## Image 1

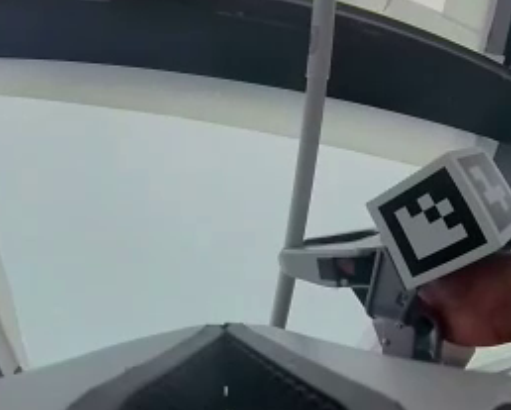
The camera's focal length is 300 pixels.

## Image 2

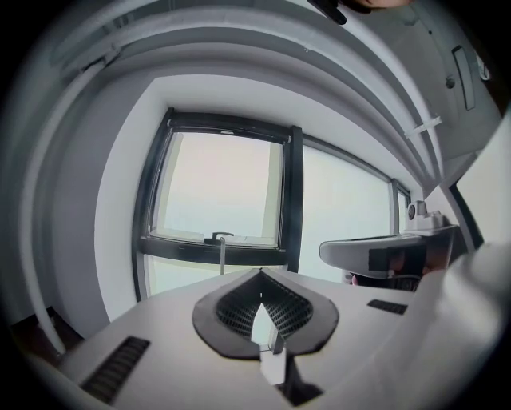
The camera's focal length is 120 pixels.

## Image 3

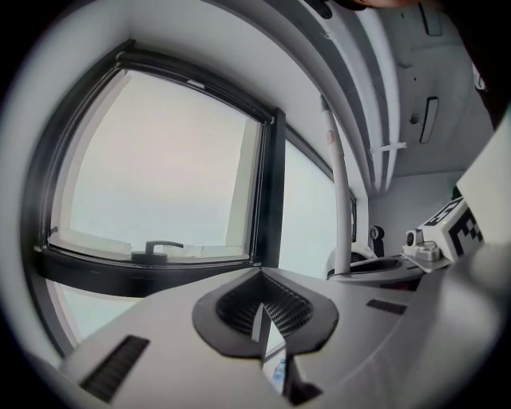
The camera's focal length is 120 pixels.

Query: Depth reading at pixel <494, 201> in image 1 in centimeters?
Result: 16.3
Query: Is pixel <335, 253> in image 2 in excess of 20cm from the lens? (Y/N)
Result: N
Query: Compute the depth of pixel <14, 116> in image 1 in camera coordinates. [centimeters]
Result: 31.4
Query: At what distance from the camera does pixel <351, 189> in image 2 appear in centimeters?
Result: 94.2
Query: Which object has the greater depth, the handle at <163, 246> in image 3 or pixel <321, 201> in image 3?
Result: pixel <321, 201> in image 3
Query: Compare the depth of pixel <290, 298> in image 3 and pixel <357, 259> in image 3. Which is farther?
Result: pixel <357, 259> in image 3
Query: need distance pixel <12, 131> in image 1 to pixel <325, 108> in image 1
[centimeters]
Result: 43.5
